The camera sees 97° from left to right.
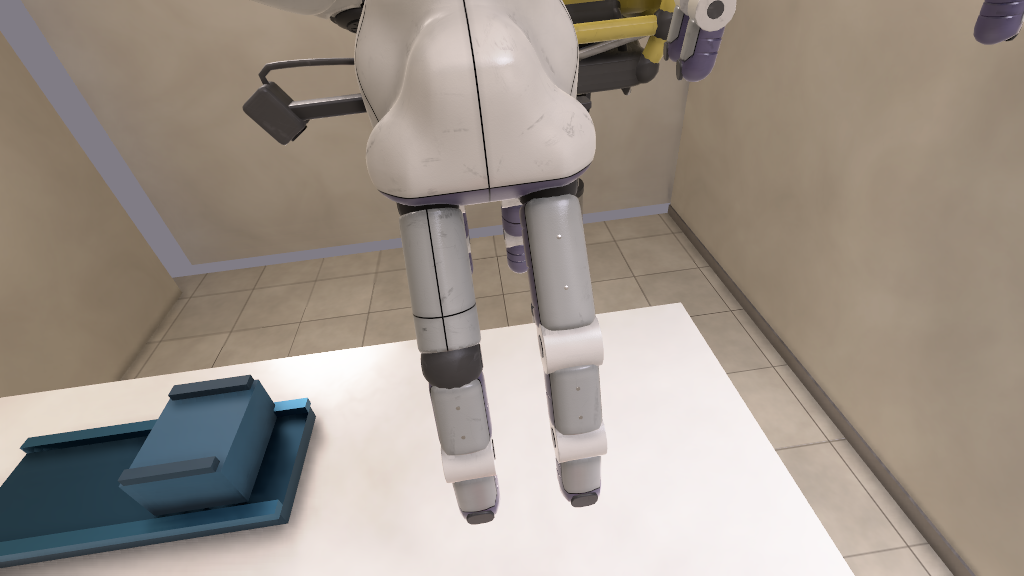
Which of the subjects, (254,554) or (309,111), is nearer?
(309,111)

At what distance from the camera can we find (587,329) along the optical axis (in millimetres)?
216

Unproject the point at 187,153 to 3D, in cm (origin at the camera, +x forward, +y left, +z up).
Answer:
(207.1, 148.3, 61.5)

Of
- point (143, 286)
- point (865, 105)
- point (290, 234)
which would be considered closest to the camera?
point (865, 105)

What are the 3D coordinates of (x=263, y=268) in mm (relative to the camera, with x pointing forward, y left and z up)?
(2346, 1286, 101)

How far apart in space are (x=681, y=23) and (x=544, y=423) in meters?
0.443

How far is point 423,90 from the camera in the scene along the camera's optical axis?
17.5 cm

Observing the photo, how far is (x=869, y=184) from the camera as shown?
117.5cm

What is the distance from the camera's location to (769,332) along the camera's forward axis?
5.520 feet

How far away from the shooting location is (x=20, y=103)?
1.554 metres

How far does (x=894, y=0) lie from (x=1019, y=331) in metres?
0.770

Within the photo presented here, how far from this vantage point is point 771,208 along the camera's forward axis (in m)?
1.585

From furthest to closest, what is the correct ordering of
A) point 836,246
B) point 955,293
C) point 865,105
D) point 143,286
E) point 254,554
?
point 143,286 → point 836,246 → point 865,105 → point 955,293 → point 254,554

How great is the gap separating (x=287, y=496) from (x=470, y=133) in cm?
49.3

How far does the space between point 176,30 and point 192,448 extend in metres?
2.012

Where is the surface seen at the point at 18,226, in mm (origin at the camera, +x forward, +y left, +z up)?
(1491, 1624, 202)

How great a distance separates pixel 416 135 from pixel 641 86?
222.9 centimetres

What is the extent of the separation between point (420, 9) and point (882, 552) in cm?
155.3

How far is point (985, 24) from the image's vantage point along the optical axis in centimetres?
34.4

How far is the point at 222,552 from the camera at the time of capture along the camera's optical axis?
477mm

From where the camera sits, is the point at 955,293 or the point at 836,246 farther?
the point at 836,246

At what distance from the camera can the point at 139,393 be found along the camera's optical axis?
0.661 metres

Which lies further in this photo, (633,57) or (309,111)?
(633,57)
